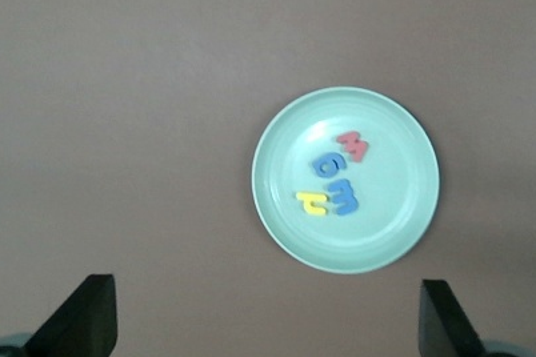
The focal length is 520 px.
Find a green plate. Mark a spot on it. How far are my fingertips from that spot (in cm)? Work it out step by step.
Where the fingertips would meet: pixel (269, 304), depth ≈ 16.4 cm
Green plate: pixel (346, 169), depth ≈ 57.4 cm
Ahead = object depth − fingertip depth = 57.4 − 16.4 = 41.0 cm
Right of the fingertips ≈ 6.0 cm
Down from the fingertips ≈ 0.5 cm
Total distance = √(ahead² + right² + down²) = √(41.0² + 6.0² + 0.5²) = 41.4 cm
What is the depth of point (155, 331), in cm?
59.9
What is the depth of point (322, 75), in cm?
58.4
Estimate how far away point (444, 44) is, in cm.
56.8
